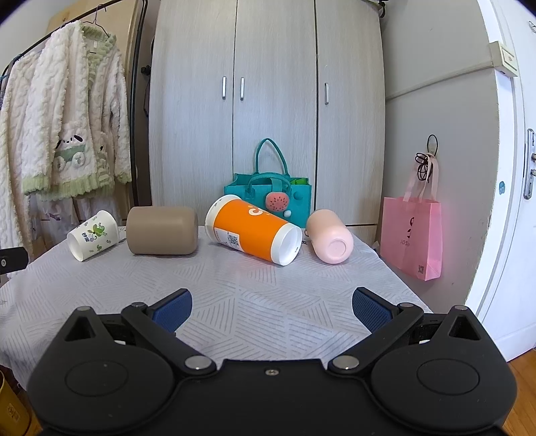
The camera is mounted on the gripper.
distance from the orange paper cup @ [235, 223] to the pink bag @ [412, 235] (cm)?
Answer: 68.9 cm
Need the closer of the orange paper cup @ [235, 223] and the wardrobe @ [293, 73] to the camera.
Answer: The orange paper cup
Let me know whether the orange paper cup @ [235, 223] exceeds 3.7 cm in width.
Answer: Yes
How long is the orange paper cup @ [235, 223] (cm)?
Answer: 15.1 cm
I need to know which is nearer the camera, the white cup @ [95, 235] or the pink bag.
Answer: The white cup
